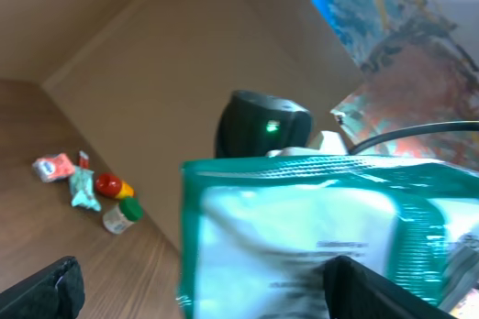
<question>Not the length, the width: how wide is the bottle located at (127, 212)? Use centimetres. No need to be exact.</question>
<answer>It measures about 6 cm.</answer>
<question>Tell me the actual length of the bottle located at (127, 212). Use centimetres. No need to be exact.</question>
<answer>Around 10 cm long.</answer>
<question>Estimate the camera's range to the bottle located at (127, 212). Use centimetres. No need to be exact.</question>
<answer>I'd say 76 cm.</answer>
